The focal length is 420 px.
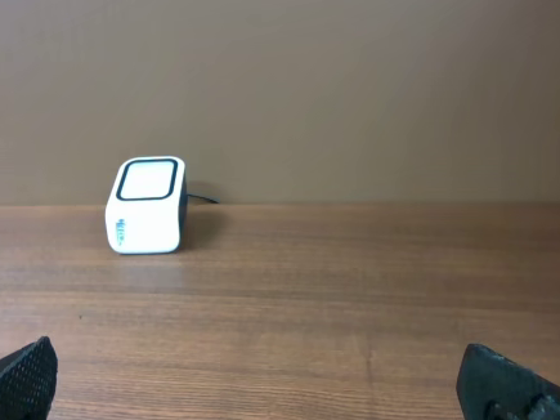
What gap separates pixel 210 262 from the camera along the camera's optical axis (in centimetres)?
49.7

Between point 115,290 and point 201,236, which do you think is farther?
point 201,236

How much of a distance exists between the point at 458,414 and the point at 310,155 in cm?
39.2

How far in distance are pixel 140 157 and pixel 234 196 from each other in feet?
0.507

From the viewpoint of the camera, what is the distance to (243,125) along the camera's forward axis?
598mm

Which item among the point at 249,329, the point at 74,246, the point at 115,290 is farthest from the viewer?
the point at 74,246

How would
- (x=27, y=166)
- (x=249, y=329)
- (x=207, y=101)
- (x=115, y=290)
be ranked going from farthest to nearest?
(x=27, y=166) > (x=207, y=101) > (x=115, y=290) > (x=249, y=329)

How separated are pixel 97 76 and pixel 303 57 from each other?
28.9cm

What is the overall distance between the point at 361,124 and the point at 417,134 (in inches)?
3.19

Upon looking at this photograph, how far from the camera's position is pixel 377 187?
24.92 inches

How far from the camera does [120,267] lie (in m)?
0.487

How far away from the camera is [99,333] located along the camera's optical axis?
0.384 metres

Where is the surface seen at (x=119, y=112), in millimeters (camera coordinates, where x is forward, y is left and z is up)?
(594, 234, 141)

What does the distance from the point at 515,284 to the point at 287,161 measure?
0.327 meters

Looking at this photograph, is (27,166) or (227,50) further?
(27,166)

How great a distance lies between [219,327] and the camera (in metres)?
0.391

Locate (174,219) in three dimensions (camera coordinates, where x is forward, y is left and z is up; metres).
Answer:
(0.498, 0.128, -0.012)

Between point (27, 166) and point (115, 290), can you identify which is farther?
point (27, 166)

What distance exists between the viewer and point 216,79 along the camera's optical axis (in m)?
0.571

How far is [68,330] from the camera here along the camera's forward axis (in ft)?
1.266

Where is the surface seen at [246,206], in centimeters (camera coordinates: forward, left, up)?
(63.9, 5.2, 0.5)

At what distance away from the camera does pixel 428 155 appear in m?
0.609

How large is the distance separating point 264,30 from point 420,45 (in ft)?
0.662
